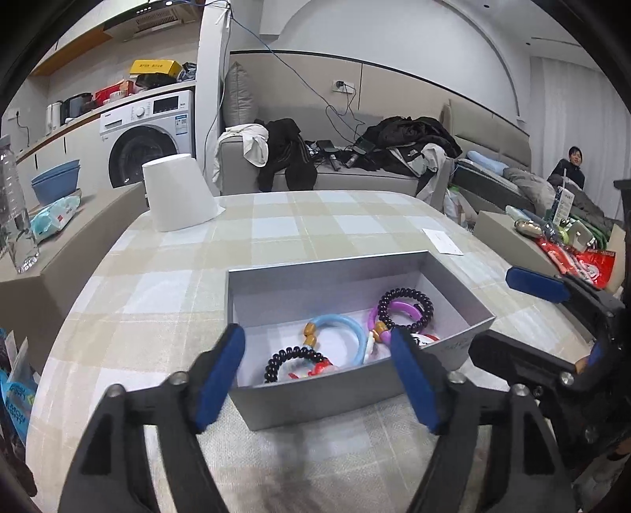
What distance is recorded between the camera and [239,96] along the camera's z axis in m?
1.052

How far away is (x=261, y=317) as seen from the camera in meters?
0.193

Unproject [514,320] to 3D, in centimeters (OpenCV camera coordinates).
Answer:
(24.5, 6.4, 22.2)

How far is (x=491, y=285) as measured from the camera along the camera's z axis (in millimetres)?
282

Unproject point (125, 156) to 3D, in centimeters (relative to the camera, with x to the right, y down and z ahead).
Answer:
(-104.4, -61.4, 91.5)

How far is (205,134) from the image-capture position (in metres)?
1.051

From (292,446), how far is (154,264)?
27.4 centimetres

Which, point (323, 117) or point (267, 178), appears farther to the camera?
point (323, 117)

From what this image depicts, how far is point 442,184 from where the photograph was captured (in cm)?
129.8

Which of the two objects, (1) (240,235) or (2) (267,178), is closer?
(1) (240,235)

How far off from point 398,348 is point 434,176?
1.438m

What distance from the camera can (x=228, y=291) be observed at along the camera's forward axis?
0.507 ft

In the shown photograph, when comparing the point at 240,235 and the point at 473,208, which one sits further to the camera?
the point at 473,208

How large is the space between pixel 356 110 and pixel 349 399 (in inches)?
77.52

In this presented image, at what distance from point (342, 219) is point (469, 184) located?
6.198 feet

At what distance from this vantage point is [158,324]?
0.194m

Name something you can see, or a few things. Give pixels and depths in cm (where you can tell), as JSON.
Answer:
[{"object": "white card", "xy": [441, 240], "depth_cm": 38.2}, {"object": "open grey box", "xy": [327, 265], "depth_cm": 18.8}, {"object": "purple bracelet", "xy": [406, 306]}, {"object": "white paper roll", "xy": [177, 193], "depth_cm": 33.2}, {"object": "person", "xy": [571, 166]}, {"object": "light-blue bracelet", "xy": [357, 329]}]

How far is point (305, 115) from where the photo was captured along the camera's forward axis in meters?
1.506
